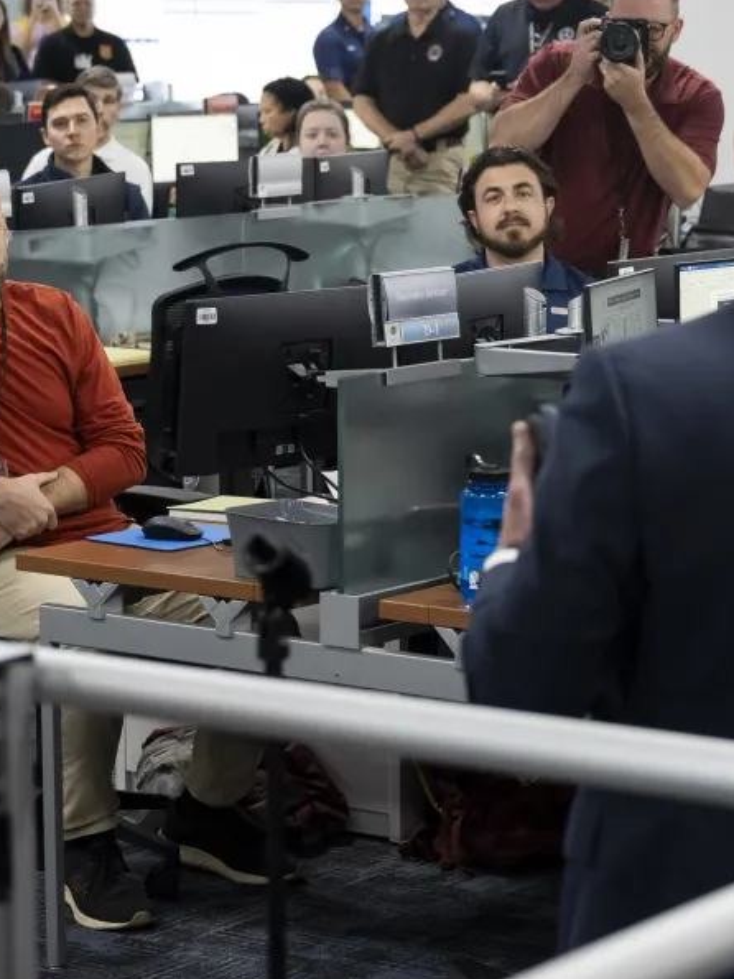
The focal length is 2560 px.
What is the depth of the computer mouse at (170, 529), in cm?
423.8
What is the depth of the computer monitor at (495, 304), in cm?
465.2
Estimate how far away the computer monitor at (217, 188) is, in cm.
776.6
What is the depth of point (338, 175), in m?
8.281
